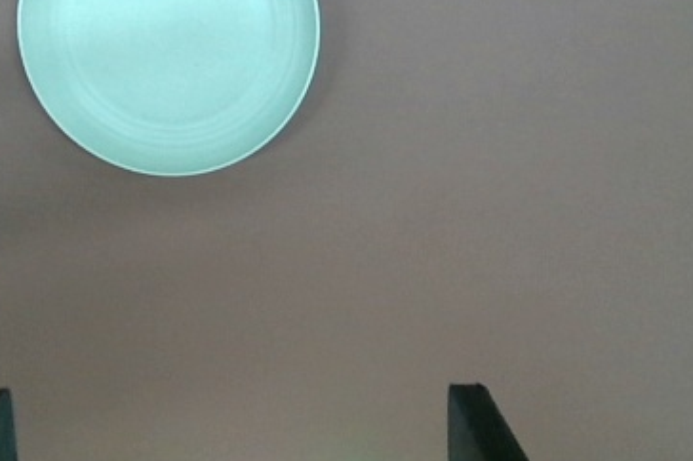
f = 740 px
Which way is the plate at column 168, row 4 from the fingertips, left or right, and how far?
Answer: Seen from the wrist camera, the plate at column 168, row 4 is offset from the fingertips by 71 mm to the left.
How far should I advance the hand so its fingertips are level with the plate at column 168, row 4?
Answer: Along where the gripper points, the separation between its tips and the plate at column 168, row 4 is 412 mm.
camera view, up or down, to get the fingers pointed at the plate at column 168, row 4
Answer: As shown by the wrist cam, the gripper reaches the plate at column 168, row 4 in aim by moving up.
